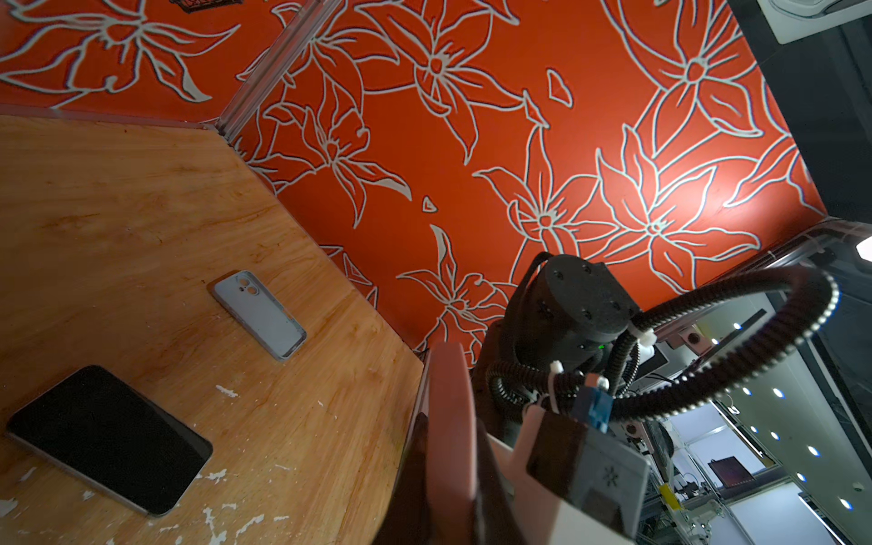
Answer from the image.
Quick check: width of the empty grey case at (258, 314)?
7.5 cm.
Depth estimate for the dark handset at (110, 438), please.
28.6 cm.
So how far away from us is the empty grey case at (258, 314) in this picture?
49.1 cm.
